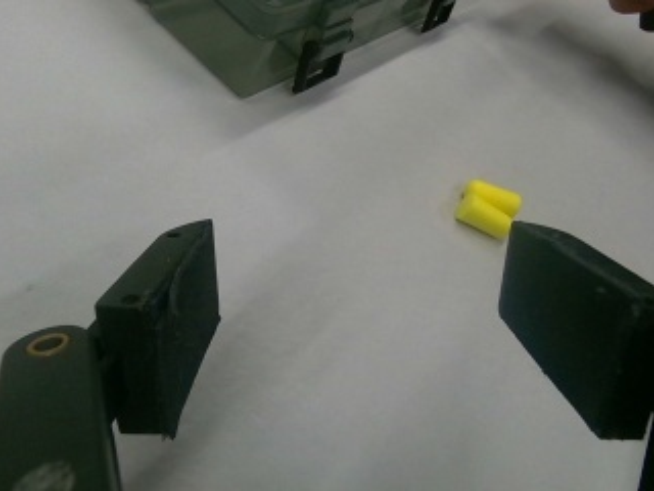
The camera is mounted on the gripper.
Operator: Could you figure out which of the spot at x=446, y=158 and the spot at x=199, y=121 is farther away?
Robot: spot at x=446, y=158
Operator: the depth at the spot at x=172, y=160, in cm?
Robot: 15.9
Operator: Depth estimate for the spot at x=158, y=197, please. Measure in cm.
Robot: 15.0
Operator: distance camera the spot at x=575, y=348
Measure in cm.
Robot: 8.3
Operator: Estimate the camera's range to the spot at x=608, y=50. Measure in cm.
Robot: 37.2
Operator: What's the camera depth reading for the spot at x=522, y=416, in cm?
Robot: 16.0
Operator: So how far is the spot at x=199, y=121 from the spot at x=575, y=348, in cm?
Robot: 14.8
